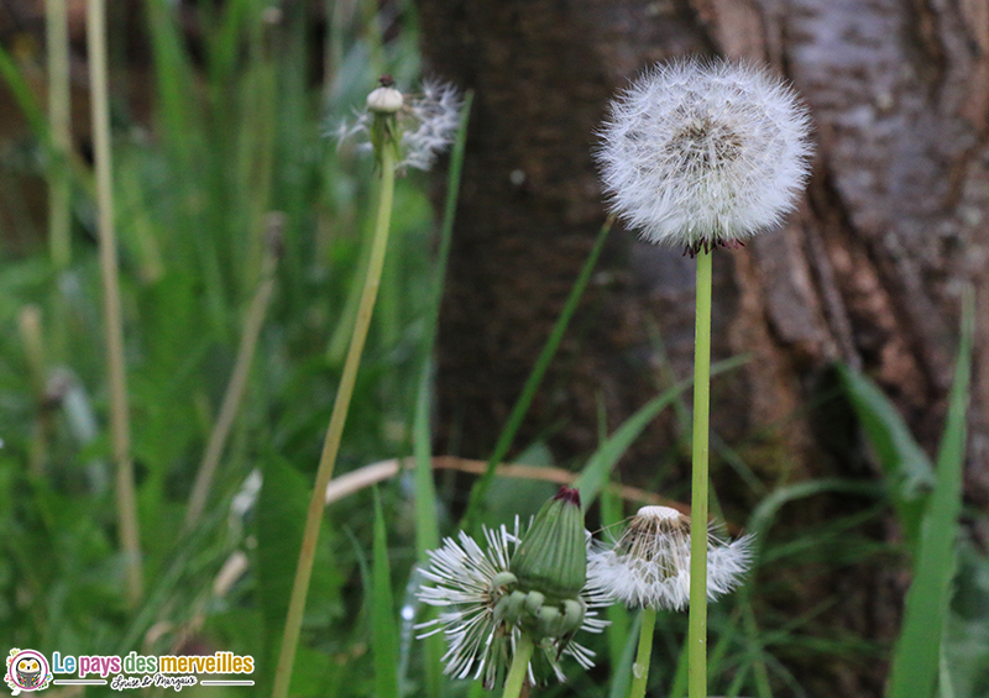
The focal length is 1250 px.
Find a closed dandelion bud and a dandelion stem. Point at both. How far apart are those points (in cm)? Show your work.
Closed dandelion bud: pixel (554, 550), depth ≈ 23.6 cm
Dandelion stem: pixel (699, 483), depth ≈ 23.7 cm
Difference across the image ≈ 3.0 cm
Depth difference = 23.7 - 23.6 = 0.1 cm
Total distance = sqrt(difference across the image^2 + depth difference^2) = sqrt(3.0^2 + 0.1^2) = 3.0 cm
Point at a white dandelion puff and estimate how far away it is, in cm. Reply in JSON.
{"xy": [705, 153], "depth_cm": 25.9}
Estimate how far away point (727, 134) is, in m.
0.261
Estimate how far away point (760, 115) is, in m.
0.265
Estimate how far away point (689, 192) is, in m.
0.255
